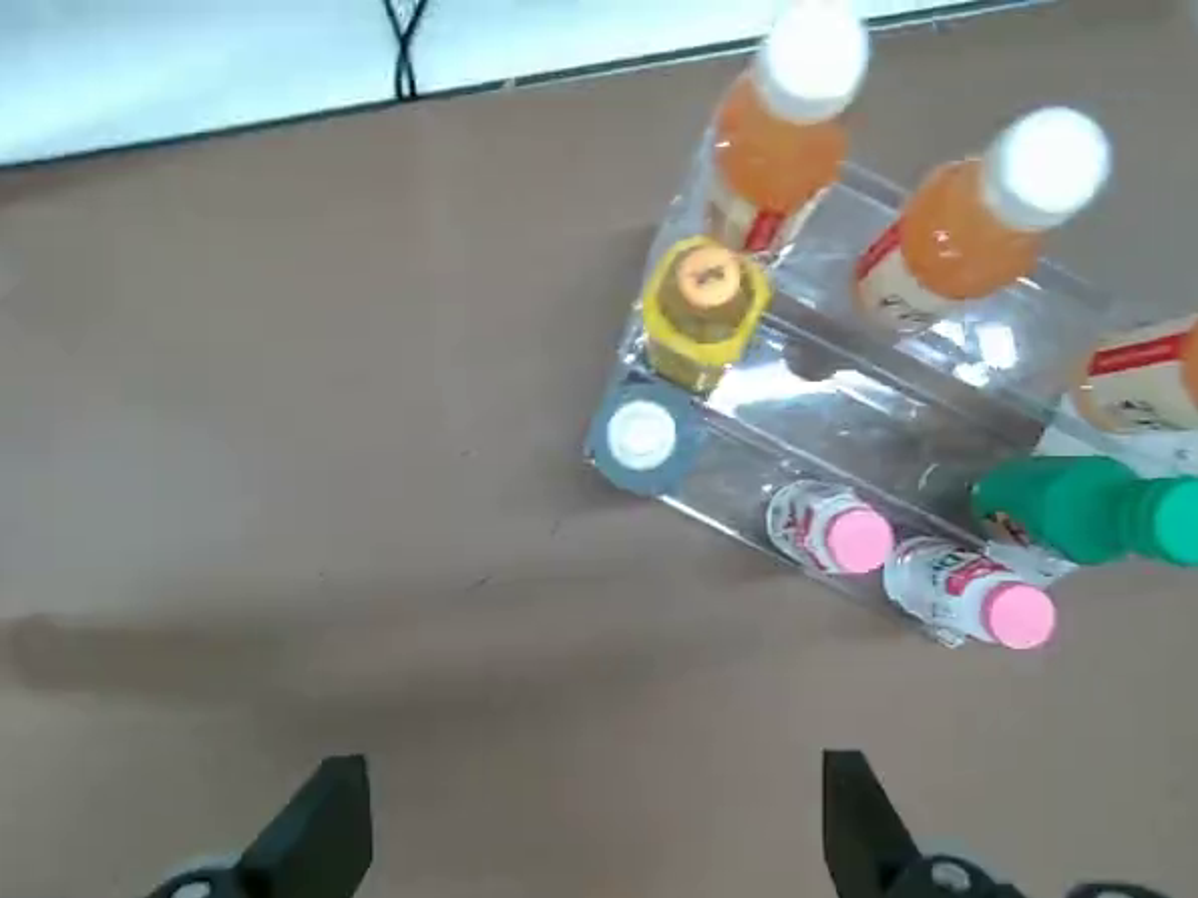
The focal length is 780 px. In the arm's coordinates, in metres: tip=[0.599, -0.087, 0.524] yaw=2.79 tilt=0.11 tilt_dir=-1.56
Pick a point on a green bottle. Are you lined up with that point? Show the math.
Green bottle: pixel (1082, 507)
Spot straight below the gripper: (662, 543)
Gap right in the image: about 0.240 m
Gap up in the image: about 0.039 m
Image right, in the arm's axes = (cos(yaw), sin(yaw)) = (cos(2.79), sin(2.79)) = (-0.939, 0.344)
Image up, in the arm's axes = (-sin(yaw), cos(yaw)) = (-0.344, -0.939)
Move = gap right * image right + gap up * image up = 0.240 * (-0.939, 0.344) + 0.039 * (-0.344, -0.939) = (-0.239, 0.046) m
Goal = tip + move = (0.599, -0.087) + (-0.239, 0.046) = (0.360, -0.041) m
Length of the move = sqrt((-0.239)^2 + 0.046^2) = 0.243 m
Lined up (within 0.02 m)? 0.243 >= 0.02, so no
